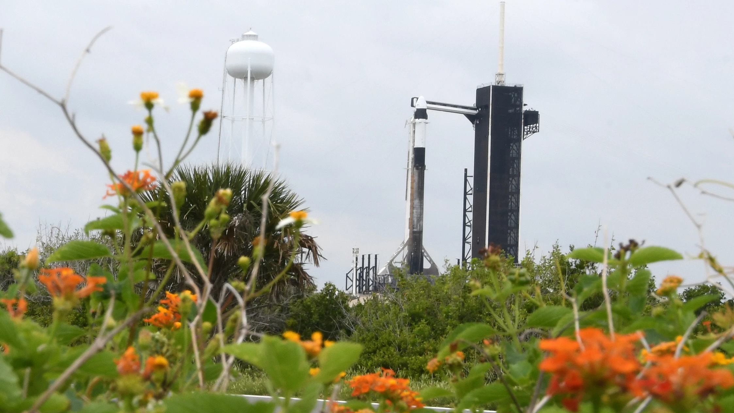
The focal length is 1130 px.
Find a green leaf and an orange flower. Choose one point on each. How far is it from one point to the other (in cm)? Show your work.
Green leaf: pixel (219, 412), depth ≈ 46.7 cm
Orange flower: pixel (590, 365), depth ≈ 44.0 cm
Gap across the image ≈ 15.1 cm
Depth gap = 46.7 - 44.0 = 2.7 cm
Straight-line distance = sqrt(gap across the image^2 + depth gap^2) = sqrt(15.1^2 + 2.7^2) = 15.3 cm
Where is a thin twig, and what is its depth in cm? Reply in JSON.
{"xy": [605, 292], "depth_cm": 50.7}
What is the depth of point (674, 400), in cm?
44.2
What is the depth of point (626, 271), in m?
0.57
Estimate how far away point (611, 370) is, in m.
0.44
